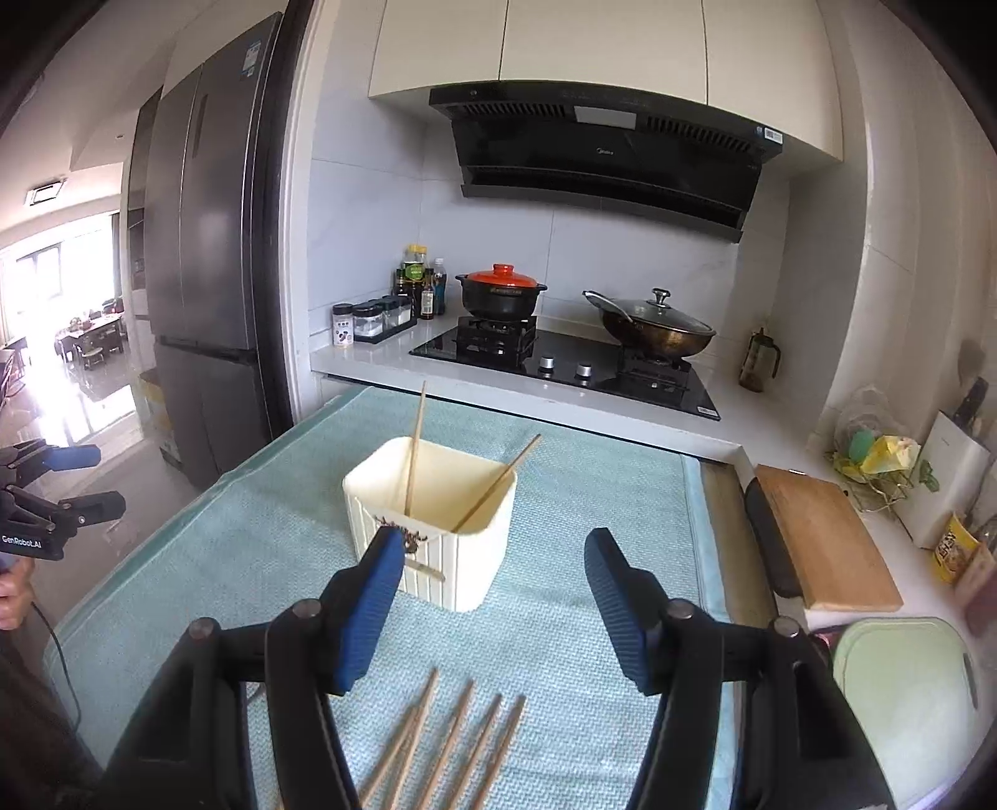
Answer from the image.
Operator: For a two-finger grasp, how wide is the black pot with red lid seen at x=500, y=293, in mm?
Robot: Around 222 mm, I'd say.
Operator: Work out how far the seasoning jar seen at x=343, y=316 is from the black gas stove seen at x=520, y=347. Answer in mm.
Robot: Somewhere around 477 mm.
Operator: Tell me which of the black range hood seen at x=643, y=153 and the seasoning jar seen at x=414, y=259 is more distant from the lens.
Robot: Probably the seasoning jar.
